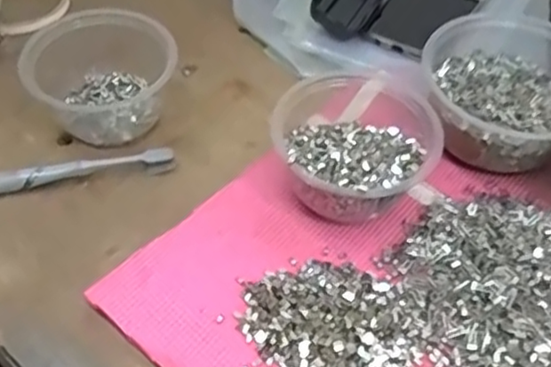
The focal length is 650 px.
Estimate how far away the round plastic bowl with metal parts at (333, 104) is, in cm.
47.1
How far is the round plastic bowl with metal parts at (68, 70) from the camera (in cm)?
52.5
